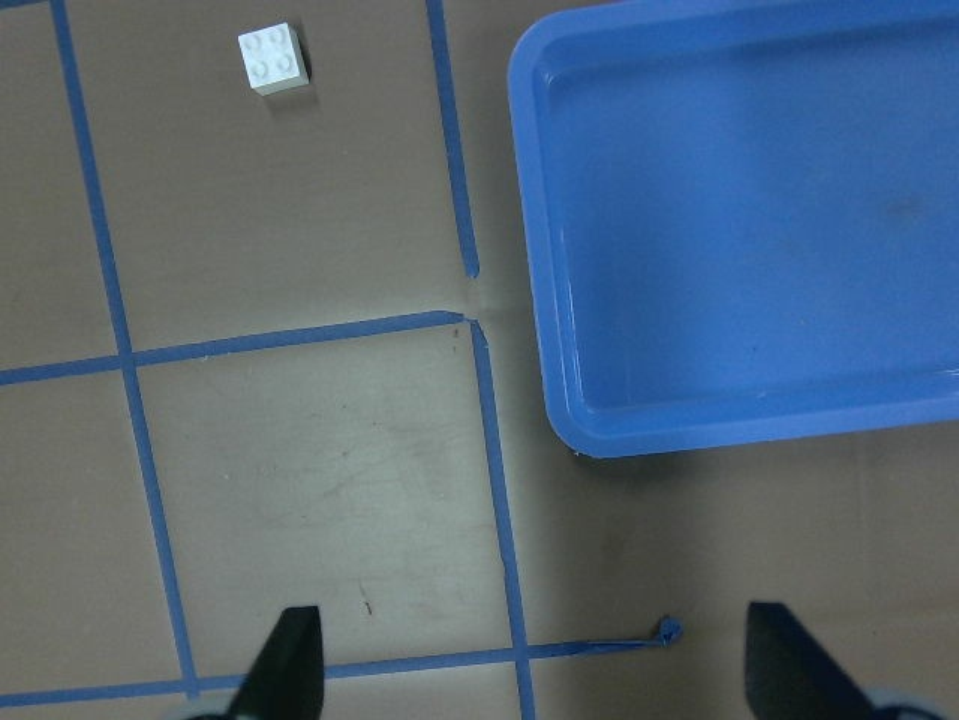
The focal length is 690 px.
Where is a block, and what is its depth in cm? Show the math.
Pixel: (271, 48)
Edges: (246, 66), (300, 52)
Size in the image = √((300 − 246)² + (66 − 52)²) = 56 px
Actual size ≈ 3.5 cm
Distance = focal length × actual size / size in the image = 690 × 3.5 / 56 = 43.1 cm
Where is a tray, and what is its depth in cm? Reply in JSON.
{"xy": [740, 171], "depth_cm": 43.5}
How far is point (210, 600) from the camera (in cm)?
49.8
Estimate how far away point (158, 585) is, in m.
0.499
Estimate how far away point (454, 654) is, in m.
0.492
